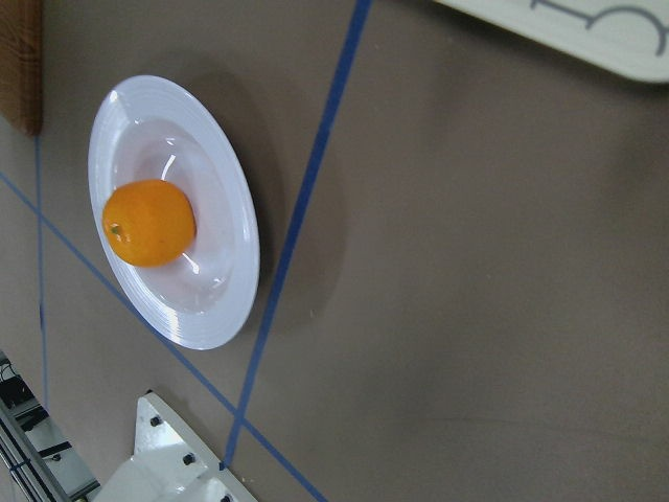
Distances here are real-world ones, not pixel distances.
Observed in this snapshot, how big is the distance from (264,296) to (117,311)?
26.6cm

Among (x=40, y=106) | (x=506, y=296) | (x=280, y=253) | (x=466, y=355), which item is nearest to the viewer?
(x=506, y=296)

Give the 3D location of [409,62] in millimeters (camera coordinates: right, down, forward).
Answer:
(40, -101, 259)

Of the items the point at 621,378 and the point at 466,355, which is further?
the point at 466,355

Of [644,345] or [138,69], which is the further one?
[138,69]

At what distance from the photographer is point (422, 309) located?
0.972ft

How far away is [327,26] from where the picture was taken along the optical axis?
28.5 cm

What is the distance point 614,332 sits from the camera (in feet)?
0.760

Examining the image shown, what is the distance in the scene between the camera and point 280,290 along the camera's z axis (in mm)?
373

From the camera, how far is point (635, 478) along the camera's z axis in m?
0.243

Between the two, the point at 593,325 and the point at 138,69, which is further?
the point at 138,69

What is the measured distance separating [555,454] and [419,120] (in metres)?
0.199

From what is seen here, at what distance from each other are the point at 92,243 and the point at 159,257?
0.710 feet

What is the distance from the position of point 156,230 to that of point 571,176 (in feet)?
0.958

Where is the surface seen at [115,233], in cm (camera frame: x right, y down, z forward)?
(-17.4, -1.2, 38.2)

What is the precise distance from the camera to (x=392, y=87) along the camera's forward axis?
269 mm

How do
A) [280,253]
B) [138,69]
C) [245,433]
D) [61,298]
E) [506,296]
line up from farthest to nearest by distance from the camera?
[61,298] → [245,433] → [138,69] → [280,253] → [506,296]

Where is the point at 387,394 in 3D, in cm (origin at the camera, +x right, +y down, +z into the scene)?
(3.6, 10.1, 33.4)

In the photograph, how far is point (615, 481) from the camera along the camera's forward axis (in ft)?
0.820

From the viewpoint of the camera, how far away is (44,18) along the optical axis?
489 millimetres

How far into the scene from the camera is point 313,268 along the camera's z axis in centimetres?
34.5

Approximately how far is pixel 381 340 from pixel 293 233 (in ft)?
0.320
